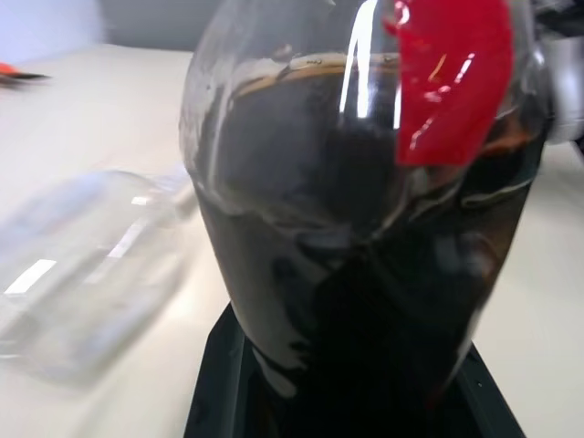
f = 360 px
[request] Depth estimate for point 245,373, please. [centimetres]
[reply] Maybe 6.1 centimetres.
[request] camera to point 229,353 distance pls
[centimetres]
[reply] About 6.5 centimetres.
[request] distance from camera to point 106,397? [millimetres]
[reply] Its depth is about 151 millimetres.
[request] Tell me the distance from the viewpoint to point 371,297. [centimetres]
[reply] Close to 7.2 centimetres.
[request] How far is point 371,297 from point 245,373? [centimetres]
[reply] About 2.8 centimetres, straight-line.
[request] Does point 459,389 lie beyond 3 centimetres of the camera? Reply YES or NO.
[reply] YES
